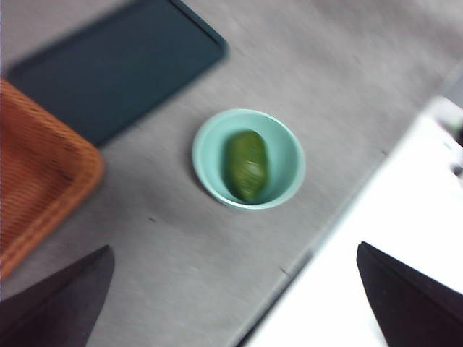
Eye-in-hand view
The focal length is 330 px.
required jaw opening for the pebbled green fruit seen at <247, 162>: 4.9cm.
longest side of the pebbled green fruit seen at <247, 162>: 8.3cm.
measured depth of the wicker basket seen at <52, 168>: 38.0cm.
Euclidean distance the wicker basket seen at <52, 168> to the pebbled green fruit seen at <247, 162>: 22.4cm.
